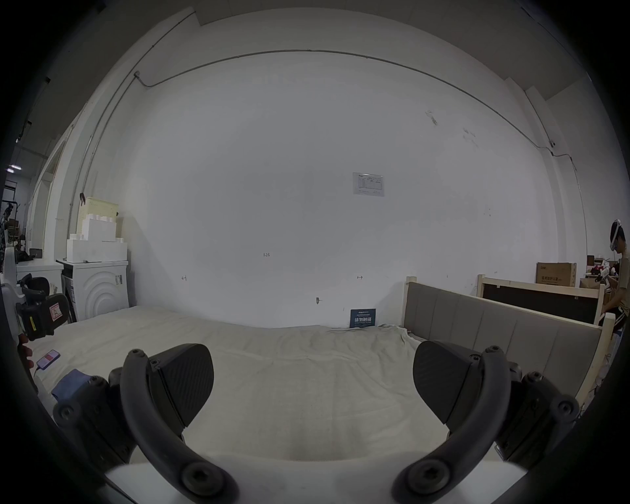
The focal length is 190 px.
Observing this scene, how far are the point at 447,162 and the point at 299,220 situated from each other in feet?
4.512

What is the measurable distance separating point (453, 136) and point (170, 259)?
2707 millimetres

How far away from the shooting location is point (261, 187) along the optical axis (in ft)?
3.835

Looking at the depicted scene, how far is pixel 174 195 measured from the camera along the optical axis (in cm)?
114.0

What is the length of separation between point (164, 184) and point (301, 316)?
1504 millimetres

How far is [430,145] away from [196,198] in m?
1.931

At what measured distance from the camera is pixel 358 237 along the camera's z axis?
1.192 metres

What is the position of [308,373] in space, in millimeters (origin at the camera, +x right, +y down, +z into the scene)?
(-25, 459, 615)

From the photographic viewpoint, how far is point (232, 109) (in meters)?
1.164

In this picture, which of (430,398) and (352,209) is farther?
(352,209)

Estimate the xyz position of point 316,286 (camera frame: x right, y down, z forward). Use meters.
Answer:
(0.006, 0.219, 1.172)

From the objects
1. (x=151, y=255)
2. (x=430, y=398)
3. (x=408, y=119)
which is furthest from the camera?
(x=408, y=119)

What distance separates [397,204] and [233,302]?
1312mm

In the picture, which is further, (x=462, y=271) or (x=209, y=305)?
(x=462, y=271)

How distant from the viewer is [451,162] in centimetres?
123.8

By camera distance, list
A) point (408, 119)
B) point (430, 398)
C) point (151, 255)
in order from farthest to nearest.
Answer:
point (408, 119)
point (151, 255)
point (430, 398)

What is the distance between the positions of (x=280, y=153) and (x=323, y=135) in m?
0.346

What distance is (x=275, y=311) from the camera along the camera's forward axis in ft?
3.786

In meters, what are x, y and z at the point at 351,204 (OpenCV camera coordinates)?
(0.238, -0.314, 1.194)

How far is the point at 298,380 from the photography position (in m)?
0.566

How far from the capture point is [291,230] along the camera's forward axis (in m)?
1.173

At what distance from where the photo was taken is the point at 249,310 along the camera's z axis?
1145mm
